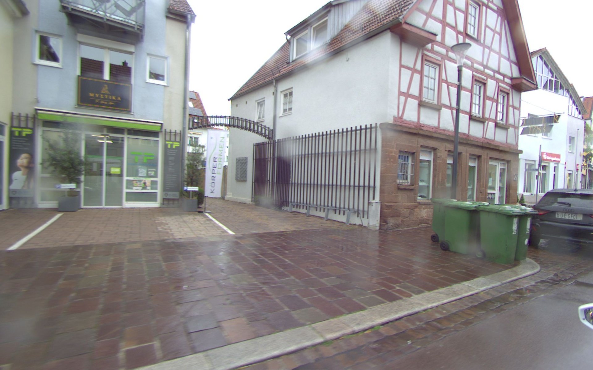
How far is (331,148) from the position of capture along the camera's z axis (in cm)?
1061

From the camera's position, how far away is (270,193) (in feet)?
44.8

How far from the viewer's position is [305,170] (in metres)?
11.7

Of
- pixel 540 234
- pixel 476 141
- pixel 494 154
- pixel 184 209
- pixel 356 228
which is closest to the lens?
pixel 540 234

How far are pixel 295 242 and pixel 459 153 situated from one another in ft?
22.8

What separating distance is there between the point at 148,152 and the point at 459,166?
11.7 m

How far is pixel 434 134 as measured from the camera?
10.2 meters

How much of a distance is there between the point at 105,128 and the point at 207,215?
5046 millimetres

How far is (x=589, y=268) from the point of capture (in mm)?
6561

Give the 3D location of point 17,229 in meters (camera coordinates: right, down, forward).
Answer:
(-6.34, 0.91, 6.85)

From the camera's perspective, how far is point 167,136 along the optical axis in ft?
38.6

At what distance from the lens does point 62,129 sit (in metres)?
9.76

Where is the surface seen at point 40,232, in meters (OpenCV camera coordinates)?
(-5.64, 0.95, 6.63)

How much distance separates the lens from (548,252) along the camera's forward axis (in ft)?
23.4

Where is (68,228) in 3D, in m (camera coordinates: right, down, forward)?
(-5.40, 0.94, 7.13)

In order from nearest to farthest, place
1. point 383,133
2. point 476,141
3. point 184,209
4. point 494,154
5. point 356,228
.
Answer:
point 383,133 < point 356,228 < point 184,209 < point 476,141 < point 494,154

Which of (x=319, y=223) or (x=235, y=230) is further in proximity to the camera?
(x=319, y=223)

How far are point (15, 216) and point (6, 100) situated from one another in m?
3.97

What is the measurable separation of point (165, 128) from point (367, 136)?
767 cm

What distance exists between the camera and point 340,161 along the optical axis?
1040 centimetres

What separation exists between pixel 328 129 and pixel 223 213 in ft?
15.2

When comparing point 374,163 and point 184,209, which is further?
point 184,209

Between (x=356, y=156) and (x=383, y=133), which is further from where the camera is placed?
(x=356, y=156)
